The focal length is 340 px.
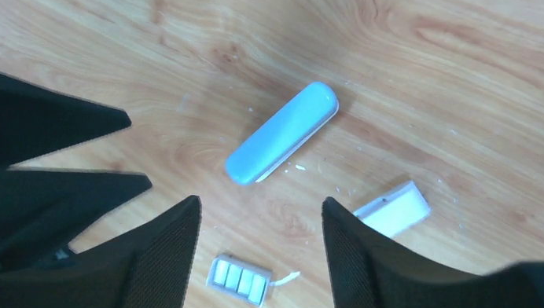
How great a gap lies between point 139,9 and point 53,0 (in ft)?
0.372

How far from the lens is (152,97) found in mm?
343

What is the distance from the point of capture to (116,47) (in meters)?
0.351

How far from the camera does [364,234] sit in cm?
9.8

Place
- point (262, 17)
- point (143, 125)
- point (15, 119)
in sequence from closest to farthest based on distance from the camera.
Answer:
point (15, 119), point (262, 17), point (143, 125)

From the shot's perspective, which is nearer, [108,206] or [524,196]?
[108,206]

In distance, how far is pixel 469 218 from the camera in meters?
0.268

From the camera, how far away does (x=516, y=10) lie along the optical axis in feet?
0.822

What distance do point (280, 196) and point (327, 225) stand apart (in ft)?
0.598

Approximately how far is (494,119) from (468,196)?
63 mm

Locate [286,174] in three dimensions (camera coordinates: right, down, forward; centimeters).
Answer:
(1.3, 1.9, 30.8)

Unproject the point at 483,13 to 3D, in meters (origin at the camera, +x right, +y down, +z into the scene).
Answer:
(0.162, -0.107, 0.257)

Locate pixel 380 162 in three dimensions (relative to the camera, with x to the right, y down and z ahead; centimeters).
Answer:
(9.1, 0.7, 28.5)

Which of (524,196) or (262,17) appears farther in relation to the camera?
(262,17)

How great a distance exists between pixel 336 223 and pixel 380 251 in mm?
26

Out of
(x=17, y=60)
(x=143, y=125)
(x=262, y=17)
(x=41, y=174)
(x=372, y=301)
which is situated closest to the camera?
(x=372, y=301)

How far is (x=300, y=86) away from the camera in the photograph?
11.80 inches

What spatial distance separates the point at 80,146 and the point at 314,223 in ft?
0.881

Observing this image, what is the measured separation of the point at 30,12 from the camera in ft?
1.248

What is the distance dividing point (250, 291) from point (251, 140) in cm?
14.7

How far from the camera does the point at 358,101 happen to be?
287 millimetres

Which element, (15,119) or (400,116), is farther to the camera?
(400,116)

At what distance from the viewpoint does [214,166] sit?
0.328m
